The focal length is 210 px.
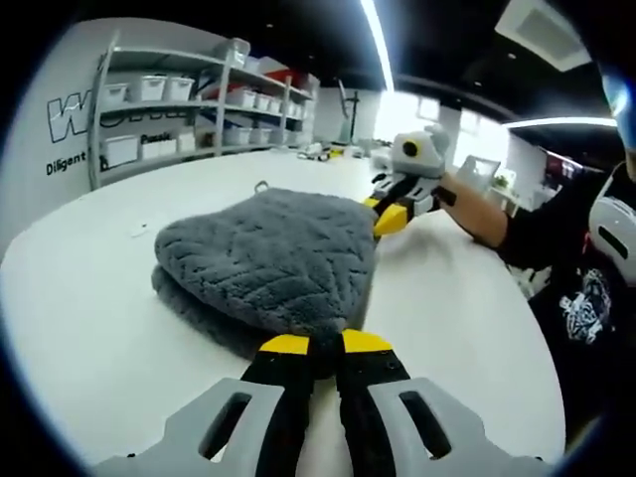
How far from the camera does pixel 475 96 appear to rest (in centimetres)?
319.3

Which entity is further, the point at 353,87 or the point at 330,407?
the point at 353,87

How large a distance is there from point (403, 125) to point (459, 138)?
164.4 cm

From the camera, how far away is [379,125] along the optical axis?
204.97 inches

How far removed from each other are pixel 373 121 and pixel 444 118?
208.8 cm

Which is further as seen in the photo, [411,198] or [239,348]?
[411,198]

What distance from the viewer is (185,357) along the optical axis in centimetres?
11.0

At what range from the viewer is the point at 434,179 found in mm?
260

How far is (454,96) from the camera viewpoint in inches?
146.98

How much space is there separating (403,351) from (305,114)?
4781mm

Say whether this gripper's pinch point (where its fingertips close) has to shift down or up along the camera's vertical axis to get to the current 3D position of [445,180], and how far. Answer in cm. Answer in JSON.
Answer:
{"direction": "up", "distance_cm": 13.7}

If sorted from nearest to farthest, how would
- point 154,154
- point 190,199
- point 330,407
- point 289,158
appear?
point 330,407 → point 190,199 → point 289,158 → point 154,154

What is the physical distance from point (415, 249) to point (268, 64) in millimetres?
4752

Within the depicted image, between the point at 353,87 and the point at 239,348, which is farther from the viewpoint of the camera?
the point at 353,87

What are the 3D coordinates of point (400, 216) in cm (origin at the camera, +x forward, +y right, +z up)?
(22.7, 9.0, 2.5)

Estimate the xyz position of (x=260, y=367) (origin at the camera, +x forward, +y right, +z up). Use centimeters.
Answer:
(7.2, -2.5, -5.3)

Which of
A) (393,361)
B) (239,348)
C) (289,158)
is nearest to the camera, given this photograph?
(393,361)

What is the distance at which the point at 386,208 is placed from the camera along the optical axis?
269mm

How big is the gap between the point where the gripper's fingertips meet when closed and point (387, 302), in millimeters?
98

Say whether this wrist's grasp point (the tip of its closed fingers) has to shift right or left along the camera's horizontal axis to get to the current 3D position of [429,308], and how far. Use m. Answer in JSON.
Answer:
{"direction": "right", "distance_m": 0.114}

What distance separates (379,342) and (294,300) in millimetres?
51

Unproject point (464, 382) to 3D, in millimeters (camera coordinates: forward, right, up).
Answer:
(108, 113, -114)

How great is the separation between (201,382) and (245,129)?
3.286m

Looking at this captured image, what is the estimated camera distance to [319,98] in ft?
16.625

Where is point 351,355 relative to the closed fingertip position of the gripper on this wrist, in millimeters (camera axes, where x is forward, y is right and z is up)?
(-47, 15, 2)

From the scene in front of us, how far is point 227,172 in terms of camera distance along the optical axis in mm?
661

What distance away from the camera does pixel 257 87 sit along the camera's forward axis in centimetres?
290.5
